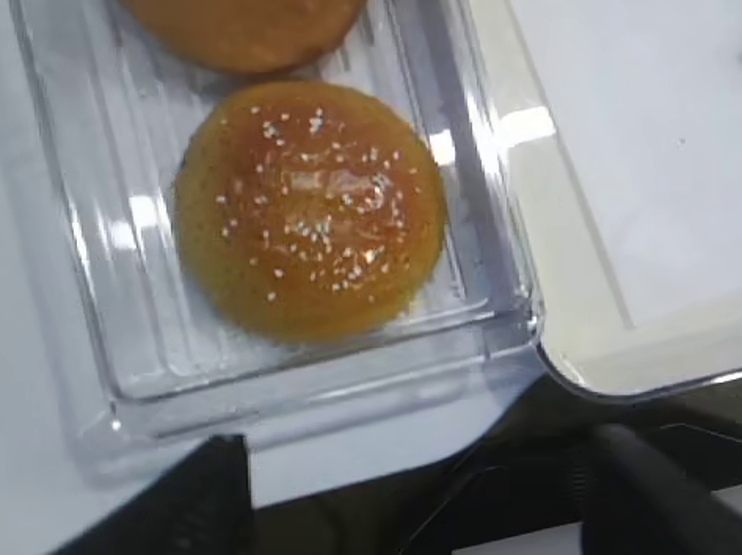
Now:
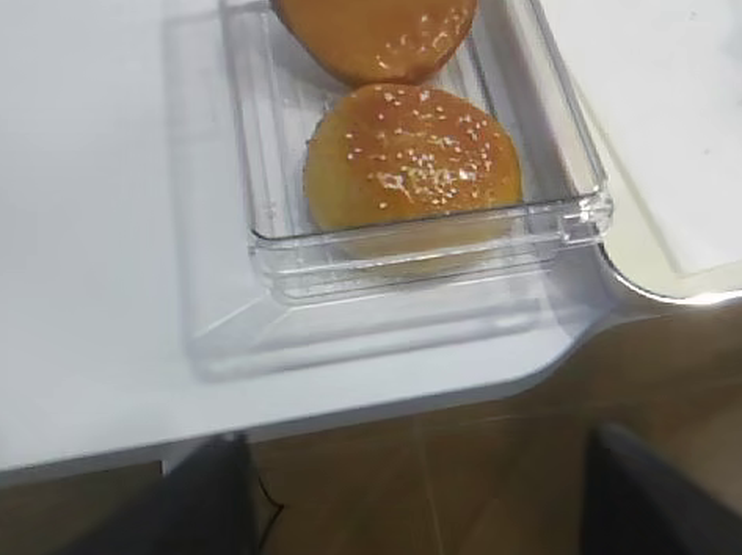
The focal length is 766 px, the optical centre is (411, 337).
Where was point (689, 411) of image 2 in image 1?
hidden
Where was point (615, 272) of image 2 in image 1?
[548, 366]
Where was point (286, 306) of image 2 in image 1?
[177, 391]
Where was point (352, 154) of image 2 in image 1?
[227, 228]
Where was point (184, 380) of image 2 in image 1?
[74, 489]
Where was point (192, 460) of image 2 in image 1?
on the gripper
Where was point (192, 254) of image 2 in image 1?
[58, 328]
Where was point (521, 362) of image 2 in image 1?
[444, 444]
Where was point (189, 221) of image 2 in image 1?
[47, 283]
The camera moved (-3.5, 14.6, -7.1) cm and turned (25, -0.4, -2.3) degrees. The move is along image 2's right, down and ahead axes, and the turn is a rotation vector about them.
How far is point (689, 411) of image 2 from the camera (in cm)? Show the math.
Same point in image 1: hidden, so can't triangulate
Depth by eye: about 115.3 cm
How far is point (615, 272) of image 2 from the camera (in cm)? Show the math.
Same point in image 1: (548, 366)
Lens distortion: small
Corrected for the turn = (548, 366) rotated by (-25, 0.4, 2.3) degrees = (562, 737)
Parallax in y = 737 - 272 = 465 px
Pixels from centre = 737 - 337 = 400 px
Depth = (focal length * move down - pixels from centre * move ahead) / parallax = (766 * 14.6 - 400 * (-7.1)) / 465 = (11183.6 - (-2840)) / 465 = 14023.6 / 465 = 30.2 cm
